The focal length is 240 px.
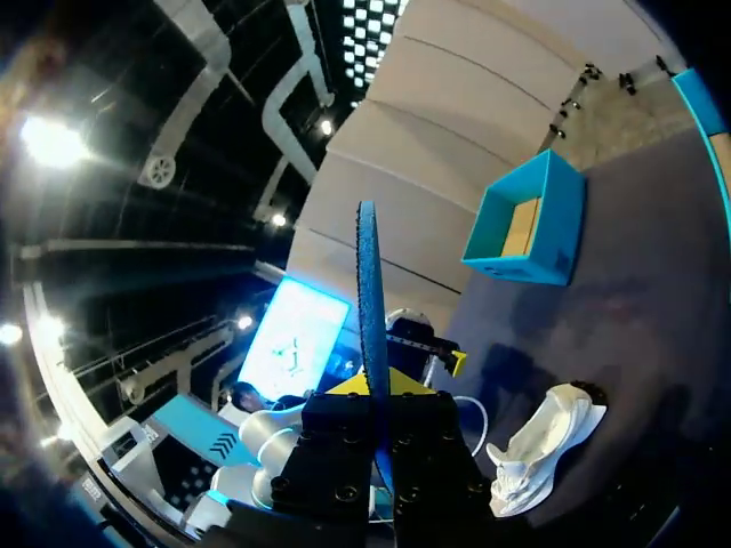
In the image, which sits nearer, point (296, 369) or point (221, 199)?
point (296, 369)

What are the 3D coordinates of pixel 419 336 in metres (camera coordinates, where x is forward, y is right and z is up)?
(0.351, 0.056, -0.083)

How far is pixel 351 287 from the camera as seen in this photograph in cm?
211.6

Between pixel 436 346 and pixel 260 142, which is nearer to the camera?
pixel 436 346

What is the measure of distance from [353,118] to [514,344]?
6.973ft

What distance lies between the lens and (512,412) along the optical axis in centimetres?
42.9

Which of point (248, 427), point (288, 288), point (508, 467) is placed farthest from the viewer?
point (288, 288)

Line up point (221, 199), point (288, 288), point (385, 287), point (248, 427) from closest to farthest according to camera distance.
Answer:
point (248, 427)
point (288, 288)
point (385, 287)
point (221, 199)

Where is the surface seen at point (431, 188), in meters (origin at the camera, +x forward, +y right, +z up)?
(1.794, 0.391, 0.732)

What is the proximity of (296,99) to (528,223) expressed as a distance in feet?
18.056

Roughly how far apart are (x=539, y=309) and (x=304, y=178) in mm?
6072

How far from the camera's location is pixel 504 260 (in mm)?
508

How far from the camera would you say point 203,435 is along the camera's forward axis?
159.2 cm

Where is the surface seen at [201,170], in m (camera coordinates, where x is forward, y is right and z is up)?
(2.950, -3.106, 1.898)

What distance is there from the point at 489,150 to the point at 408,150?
840mm

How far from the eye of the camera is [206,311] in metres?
4.354

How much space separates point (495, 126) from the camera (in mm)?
1764

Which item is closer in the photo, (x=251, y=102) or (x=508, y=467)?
(x=508, y=467)

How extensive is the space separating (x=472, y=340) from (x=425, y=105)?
2.106 metres

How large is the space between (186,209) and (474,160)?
14.436 feet

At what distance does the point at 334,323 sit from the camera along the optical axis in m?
1.949

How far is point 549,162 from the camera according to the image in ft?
1.328

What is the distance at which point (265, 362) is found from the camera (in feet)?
5.660
